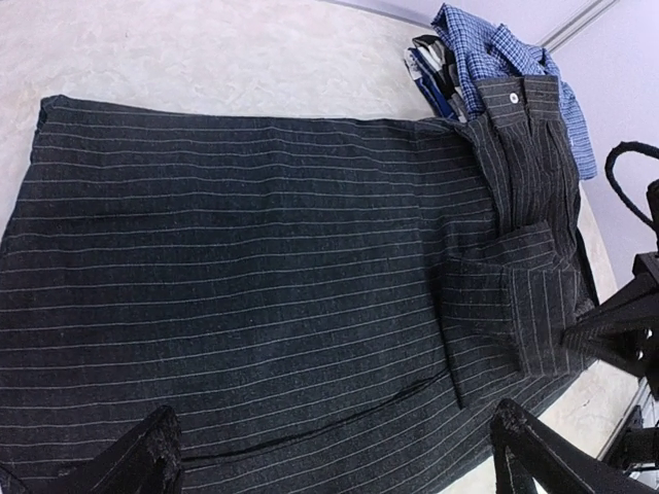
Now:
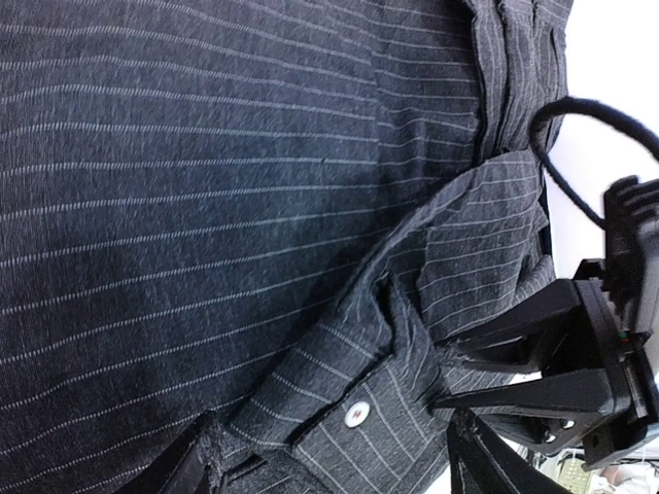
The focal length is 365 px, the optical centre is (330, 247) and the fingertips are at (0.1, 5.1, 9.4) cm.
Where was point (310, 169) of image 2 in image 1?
[381, 264]
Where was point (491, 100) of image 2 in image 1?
[499, 197]
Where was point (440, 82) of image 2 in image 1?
[462, 193]
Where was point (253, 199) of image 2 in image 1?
[352, 282]
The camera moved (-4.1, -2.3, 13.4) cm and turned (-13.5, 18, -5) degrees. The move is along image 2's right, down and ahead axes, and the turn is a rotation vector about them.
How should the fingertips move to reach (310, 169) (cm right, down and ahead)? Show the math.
Same point in image 1: (381, 264)
Lens distortion: small
Without the rotation = (381, 264) rotated by (13.5, -18, 5) degrees = (267, 176)
Disparity in x = 267 − 310 = -43 px
Pixels from centre = 267 − 330 = -63 px
Depth = (focal length × move right − pixels from centre × move ahead) ÷ disparity = (365 × (-4.1) − (-63) × 13.4) ÷ (-43) = (-1496.5 − (-844.2)) ÷ (-43) = -652.3 ÷ (-43) = 15.2 cm
Right of the camera = (x − centre x) × depth ÷ focal length = (310 − 330) × 15.2 ÷ 365 = -0.8 cm
Down from the camera = (y − centre y) × depth ÷ focal length = (169 − 247) × 15.2 ÷ 365 = -3.2 cm
Offset = (right, down, depth) − fingertips = (-0.8, -3.2, 15.2) − (0.1, 5.1, 9.4) = (-0.9, -8.3, 5.8) cm
Between the fingers? no
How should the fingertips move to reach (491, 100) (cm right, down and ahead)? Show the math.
Same point in image 1: (499, 197)
Lens distortion: significant, but it mostly cancels in the depth
Without the rotation = (499, 197) rotated by (13.5, -18, 5) degrees = (386, 123)
Disparity in x = 386 − 491 = -105 px
Pixels from centre = 386 − 330 = 56 px
Depth = (focal length × move right − pixels from centre × move ahead) ÷ disparity = (365 × (-4.1) − 56 × 13.4) ÷ (-105) = (-1496.5 − 750.4) ÷ (-105) = -2246.9 ÷ (-105) = 21.4 cm
Right of the camera ≈ 10.8 cm
Down from the camera ≈ -9.9 cm
Offset = (right, down, depth) − fingertips = (10.8, -9.9, 21.4) − (0.1, 5.1, 9.4) = (10.7, -15.0, 12.0) cm
Between the fingers? no
